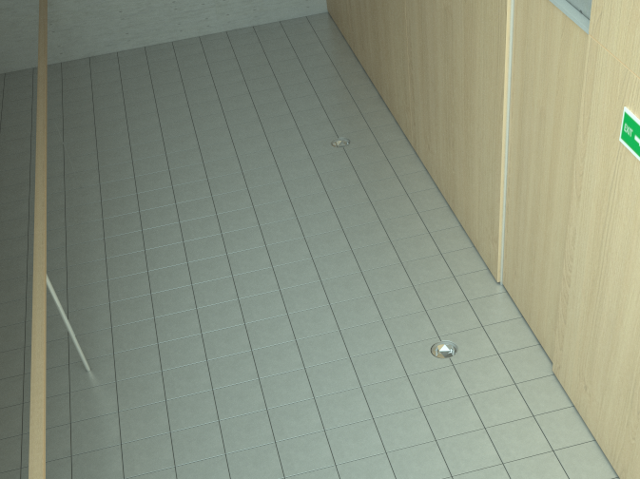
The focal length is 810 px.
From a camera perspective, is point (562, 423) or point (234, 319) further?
point (234, 319)

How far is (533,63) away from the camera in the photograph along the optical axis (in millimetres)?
5049

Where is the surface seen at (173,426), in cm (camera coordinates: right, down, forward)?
(-98, 118, 532)

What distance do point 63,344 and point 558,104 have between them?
12.5 feet

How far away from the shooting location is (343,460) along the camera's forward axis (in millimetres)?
4852

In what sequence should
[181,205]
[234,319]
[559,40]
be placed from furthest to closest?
[181,205]
[234,319]
[559,40]

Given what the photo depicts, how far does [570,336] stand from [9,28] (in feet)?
26.2

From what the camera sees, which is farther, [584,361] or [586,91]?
[584,361]

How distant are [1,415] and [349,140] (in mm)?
4235

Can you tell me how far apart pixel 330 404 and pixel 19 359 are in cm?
241

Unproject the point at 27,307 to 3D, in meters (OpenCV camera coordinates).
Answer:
(-2.29, 0.54, 6.70)

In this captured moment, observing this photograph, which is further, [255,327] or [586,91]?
[255,327]

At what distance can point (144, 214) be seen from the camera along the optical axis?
770 centimetres

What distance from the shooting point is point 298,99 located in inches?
365

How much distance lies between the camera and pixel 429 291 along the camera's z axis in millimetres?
6222

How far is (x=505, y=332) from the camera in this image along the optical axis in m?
5.70

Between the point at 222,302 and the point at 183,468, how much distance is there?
5.62 feet

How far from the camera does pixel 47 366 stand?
238 inches

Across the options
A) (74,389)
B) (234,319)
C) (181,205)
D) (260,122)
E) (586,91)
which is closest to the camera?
(586,91)

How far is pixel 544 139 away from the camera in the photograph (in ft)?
16.5

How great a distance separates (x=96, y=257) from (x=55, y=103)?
3241 mm

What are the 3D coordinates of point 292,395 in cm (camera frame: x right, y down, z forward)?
(-20, 100, 543)

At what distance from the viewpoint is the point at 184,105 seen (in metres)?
9.46
